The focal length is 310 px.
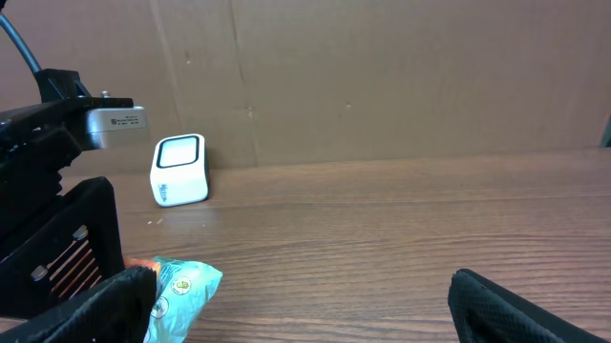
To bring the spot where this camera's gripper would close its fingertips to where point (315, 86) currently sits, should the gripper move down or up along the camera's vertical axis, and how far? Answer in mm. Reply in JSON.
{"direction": "up", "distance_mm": 191}

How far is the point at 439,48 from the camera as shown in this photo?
52.7 centimetres

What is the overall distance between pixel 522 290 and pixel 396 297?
0.125m

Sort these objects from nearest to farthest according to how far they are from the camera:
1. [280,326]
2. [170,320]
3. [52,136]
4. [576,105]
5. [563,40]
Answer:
[52,136] < [170,320] < [280,326] < [563,40] < [576,105]

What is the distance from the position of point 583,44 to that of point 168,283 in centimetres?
68.8

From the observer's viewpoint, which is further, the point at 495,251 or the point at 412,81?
the point at 412,81

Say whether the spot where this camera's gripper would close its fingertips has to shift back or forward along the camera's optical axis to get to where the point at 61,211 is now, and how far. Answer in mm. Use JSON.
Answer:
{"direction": "forward", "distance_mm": 46}

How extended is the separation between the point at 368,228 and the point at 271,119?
0.987 feet

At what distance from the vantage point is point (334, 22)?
525 mm

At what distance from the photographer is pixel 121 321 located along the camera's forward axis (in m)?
0.080

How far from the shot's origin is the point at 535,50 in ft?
1.690

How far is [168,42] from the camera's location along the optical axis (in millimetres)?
565

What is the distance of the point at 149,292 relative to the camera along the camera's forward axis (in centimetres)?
9.3

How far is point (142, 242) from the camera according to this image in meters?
0.443

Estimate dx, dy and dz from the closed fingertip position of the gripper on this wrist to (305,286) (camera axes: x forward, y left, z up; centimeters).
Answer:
(24.4, -0.3, -9.2)

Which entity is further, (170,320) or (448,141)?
(448,141)

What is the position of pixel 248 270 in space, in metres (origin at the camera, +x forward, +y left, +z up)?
(0.371, 0.065, -0.120)

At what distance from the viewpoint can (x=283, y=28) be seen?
536mm

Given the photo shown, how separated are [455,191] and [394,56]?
0.252m

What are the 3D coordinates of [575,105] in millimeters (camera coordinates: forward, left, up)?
(547, -486, 116)

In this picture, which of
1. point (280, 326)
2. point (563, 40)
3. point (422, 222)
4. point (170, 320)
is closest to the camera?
point (170, 320)

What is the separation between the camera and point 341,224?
438 mm

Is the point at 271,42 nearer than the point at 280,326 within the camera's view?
No

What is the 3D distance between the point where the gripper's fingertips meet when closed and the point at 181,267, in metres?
0.150

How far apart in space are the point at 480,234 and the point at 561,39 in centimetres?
37.8

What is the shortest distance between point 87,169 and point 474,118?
831mm

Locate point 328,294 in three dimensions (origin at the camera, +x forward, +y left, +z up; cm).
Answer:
(32.6, -2.8, -13.2)
